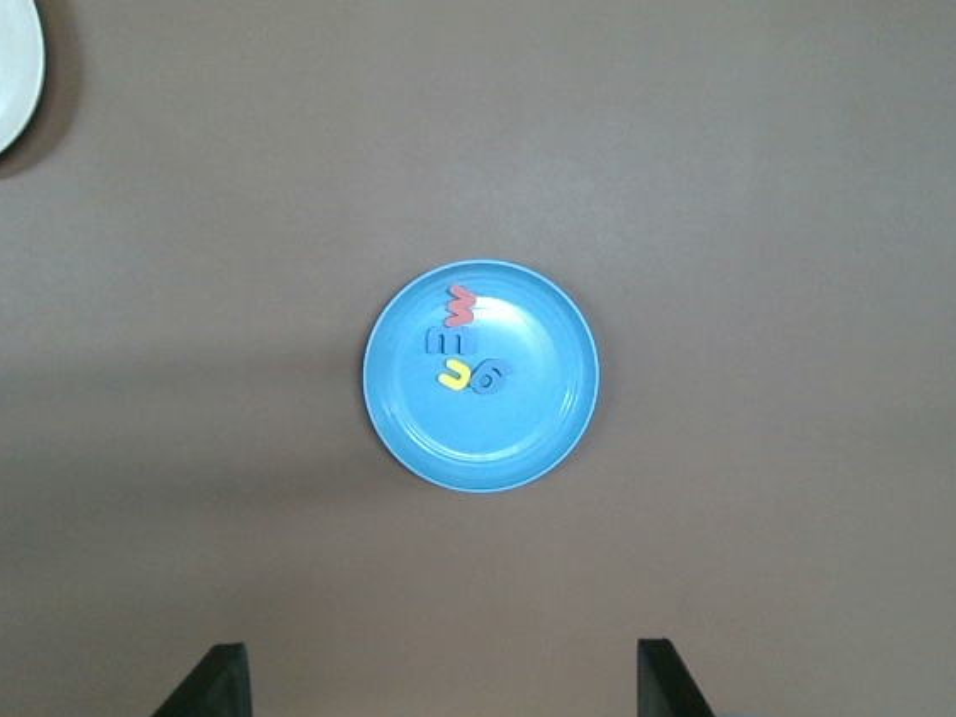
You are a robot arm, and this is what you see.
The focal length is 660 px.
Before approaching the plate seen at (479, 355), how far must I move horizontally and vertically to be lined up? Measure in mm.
6 millimeters right, then 59 millimeters up

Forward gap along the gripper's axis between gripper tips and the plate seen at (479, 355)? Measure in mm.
roughly 412 millimeters

